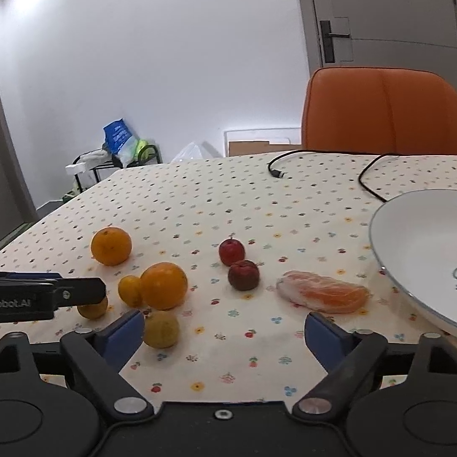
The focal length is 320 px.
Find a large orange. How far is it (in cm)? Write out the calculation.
Position in the image: (164, 281)
Endpoints: (141, 287), (187, 284)
Size in the image = √((187 − 141)² + (287 − 284)²) = 46 px
Physical size ≈ 3.7 cm
Distance from the camera = focal length × physical size / size in the image = 320 × 3.7 / 46 = 25.7 cm
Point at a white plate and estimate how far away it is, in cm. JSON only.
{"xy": [419, 234], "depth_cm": 25.3}
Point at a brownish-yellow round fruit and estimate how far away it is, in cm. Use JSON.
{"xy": [129, 285], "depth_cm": 25.1}
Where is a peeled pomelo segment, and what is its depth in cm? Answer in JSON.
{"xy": [328, 295], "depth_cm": 20.8}
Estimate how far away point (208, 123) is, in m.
1.798
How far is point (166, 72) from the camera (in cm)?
169.4
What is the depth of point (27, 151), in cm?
236.1
